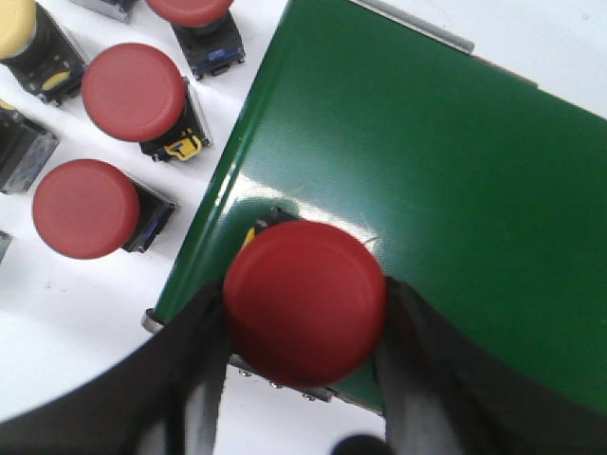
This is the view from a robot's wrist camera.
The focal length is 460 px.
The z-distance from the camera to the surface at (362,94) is 191 millimeters.
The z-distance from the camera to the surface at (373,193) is 191 millimeters.
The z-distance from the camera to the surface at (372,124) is 192 millimeters.
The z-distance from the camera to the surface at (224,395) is 253 millimeters.
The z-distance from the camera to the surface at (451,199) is 194 millimeters.
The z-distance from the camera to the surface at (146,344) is 88 millimeters.
